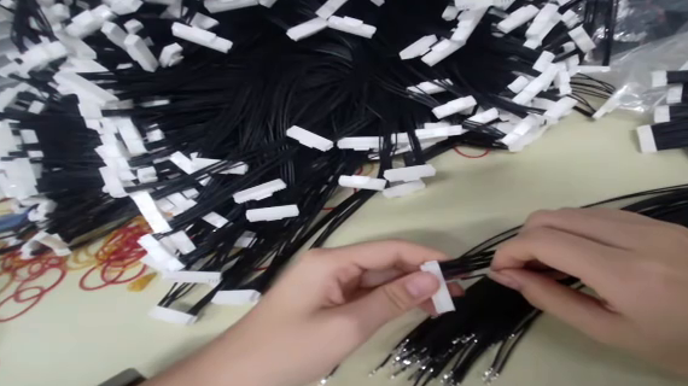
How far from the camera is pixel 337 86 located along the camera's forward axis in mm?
279

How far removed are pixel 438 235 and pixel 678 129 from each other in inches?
7.59

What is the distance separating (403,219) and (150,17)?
248mm

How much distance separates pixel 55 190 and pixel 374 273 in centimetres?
35.1

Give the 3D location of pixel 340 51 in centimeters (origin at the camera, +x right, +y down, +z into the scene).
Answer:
(0.0, -13.6, 28.1)

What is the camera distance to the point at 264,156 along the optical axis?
0.27 metres

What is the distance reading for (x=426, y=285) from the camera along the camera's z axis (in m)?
0.17

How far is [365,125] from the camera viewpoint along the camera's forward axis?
0.27 m

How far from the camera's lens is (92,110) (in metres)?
0.24

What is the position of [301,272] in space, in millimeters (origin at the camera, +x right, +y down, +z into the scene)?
(-17, 45, 166)

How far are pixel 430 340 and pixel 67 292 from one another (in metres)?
0.28

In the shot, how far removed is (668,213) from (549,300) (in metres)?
0.11

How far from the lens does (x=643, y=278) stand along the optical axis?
106 millimetres

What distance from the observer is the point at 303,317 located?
154mm

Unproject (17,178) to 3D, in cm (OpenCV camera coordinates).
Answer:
(-27.3, -1.6, 36.7)

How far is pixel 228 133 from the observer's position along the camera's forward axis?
0.860 feet

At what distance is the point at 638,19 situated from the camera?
30.4 centimetres

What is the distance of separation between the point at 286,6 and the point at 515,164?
21.7 centimetres
